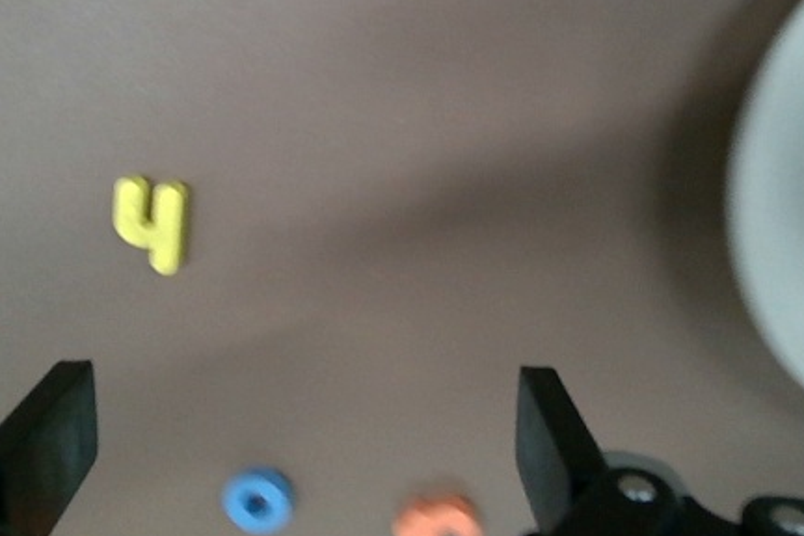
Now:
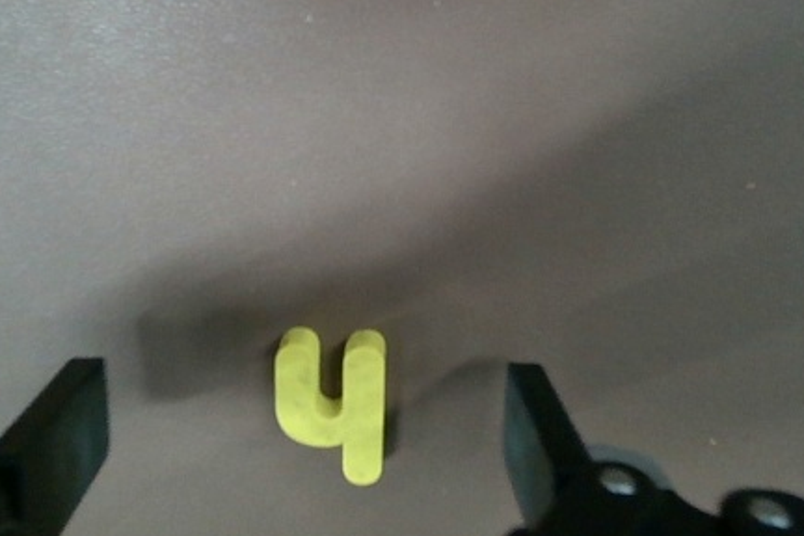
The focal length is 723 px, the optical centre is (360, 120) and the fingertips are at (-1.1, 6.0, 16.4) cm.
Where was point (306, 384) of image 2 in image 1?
[134, 206]
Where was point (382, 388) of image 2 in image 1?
[179, 213]
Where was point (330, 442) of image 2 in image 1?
[146, 245]
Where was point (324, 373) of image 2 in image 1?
[145, 200]
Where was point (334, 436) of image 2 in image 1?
[148, 241]
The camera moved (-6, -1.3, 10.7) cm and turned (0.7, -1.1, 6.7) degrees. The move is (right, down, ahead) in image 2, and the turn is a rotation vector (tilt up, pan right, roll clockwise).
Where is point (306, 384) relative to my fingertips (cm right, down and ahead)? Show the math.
Match in image 1: (134, 206)
Lens distortion: small
With the camera's turn undone = (134, 206) rotated by (-0.7, 1.1, -6.7) degrees = (161, 239)
Shift in x = 161 − 306 = -145 px
Pixels from centre = 161 − 360 = -199 px
Depth = (focal length × move right − pixels from centre × move ahead) / shift = (723 × (-6) − (-199) × 10.7) / (-145) = (-4338 − (-2129.3)) / (-145) = -2208.7 / (-145) = 15.2 cm
Right of the camera = (x − centre x) × depth / focal length = (306 − 360) × 15.2 / 723 = -1.1 cm
Down from the camera = (y − centre y) × depth / focal length = (384 − 120) × 15.2 / 723 = 5.6 cm
From the fingertips = (right, down, depth) − fingertips = (-1.1, 5.6, 15.2) − (-1.1, 6.0, 16.4) = (0.0, -0.4, -1.2) cm
Would the fingertips close on that exact spot? yes
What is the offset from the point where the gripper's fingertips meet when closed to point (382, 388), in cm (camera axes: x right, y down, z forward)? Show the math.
Match in image 1: (179, 213)
Lens distortion: small
With the camera's turn undone = (179, 213) rotated by (-0.7, 1.1, -6.7) degrees = (206, 241)
Shift in x = 206 − 382 = -176 px
Pixels from centre = 206 − 360 = -154 px
Depth = (focal length × move right − pixels from centre × move ahead) / shift = (723 × (-6) − (-154) × 10.7) / (-176) = (-4338 − (-1647.8)) / (-176) = -2690.2 / (-176) = 15.3 cm
Right of the camera = (x − centre x) × depth / focal length = (382 − 360) × 15.3 / 723 = 0.5 cm
Down from the camera = (y − centre y) × depth / focal length = (388 − 120) × 15.3 / 723 = 5.7 cm
From the fingertips = (right, down, depth) − fingertips = (0.5, 5.7, 15.3) − (-1.1, 6.0, 16.4) = (1.6, -0.3, -1.1) cm
Would the fingertips close on that exact spot? yes
